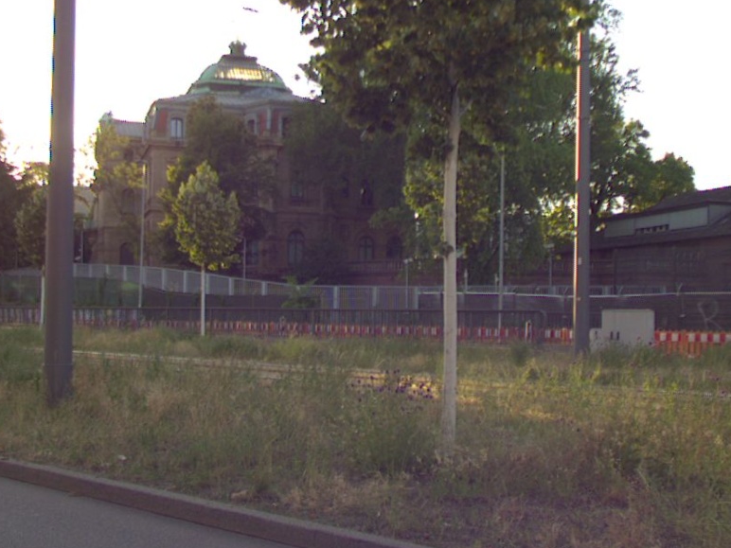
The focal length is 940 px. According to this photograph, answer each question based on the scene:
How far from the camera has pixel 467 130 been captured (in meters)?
8.06

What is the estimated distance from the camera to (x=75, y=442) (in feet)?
28.6

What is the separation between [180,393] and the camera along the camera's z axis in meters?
12.4

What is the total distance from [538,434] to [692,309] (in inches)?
1160

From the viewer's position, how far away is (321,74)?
25.9 ft

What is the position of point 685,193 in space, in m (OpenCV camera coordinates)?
(26.25, -6.43, 79.92)

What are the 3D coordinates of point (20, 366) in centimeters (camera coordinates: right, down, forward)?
(-576, 150, 1538)

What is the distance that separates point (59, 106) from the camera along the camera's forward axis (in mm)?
11488

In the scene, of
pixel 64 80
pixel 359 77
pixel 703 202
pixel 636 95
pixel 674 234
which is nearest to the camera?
pixel 359 77

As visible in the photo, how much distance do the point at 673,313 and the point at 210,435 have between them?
31451mm

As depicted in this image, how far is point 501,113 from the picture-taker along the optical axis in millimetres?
7975

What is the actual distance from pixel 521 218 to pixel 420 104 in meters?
48.3

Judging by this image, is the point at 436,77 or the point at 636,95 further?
the point at 636,95

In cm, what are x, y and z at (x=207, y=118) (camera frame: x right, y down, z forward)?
(-1240, -1184, 7352)

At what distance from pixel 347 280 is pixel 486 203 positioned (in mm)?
46586

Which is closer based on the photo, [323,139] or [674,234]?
[674,234]

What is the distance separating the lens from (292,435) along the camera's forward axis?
9310mm

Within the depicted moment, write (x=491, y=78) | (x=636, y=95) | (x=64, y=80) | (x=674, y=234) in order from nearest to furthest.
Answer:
(x=491, y=78)
(x=64, y=80)
(x=674, y=234)
(x=636, y=95)

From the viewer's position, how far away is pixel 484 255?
54.7 metres

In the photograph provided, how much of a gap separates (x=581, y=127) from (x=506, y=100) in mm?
15584

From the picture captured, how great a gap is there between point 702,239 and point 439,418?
5996 centimetres

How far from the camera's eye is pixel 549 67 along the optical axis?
841 cm

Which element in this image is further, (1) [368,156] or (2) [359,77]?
(1) [368,156]
